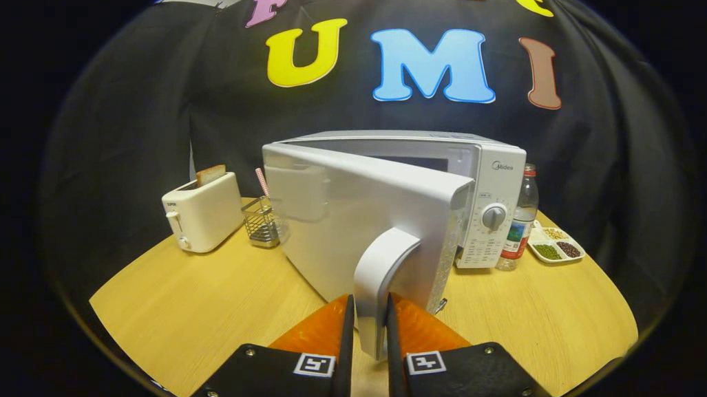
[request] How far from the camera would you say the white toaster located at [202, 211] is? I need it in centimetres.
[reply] 43.4 centimetres.
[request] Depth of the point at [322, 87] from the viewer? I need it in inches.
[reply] 25.2 inches.
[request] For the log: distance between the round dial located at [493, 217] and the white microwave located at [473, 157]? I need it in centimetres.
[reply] 10.7 centimetres.
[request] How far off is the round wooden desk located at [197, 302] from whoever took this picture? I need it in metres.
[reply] 0.293 metres.
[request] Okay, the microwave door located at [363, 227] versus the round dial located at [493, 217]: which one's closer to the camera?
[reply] The microwave door.
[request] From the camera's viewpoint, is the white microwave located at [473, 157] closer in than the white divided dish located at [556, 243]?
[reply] Yes.
